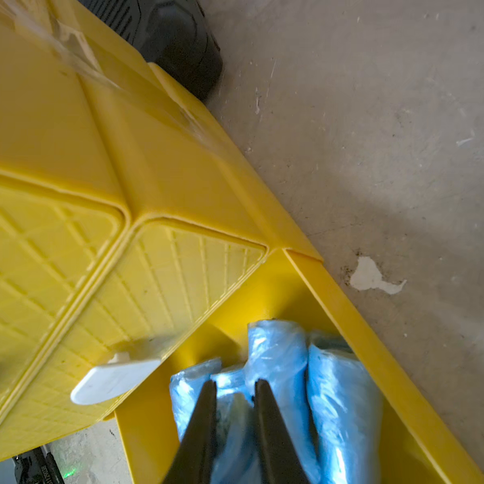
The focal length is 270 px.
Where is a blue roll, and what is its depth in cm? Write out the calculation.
Pixel: (343, 392)
Opposite edges: (311, 408), (382, 408)
Apparent size = 382 - 311 = 71 px
True size ≈ 3.5 cm
Distance from the camera = focal length × true size / apparent size = 270 × 3.5 / 71 = 13.3 cm
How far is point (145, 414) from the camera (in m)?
0.221
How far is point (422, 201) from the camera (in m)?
0.163
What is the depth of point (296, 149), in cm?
22.0
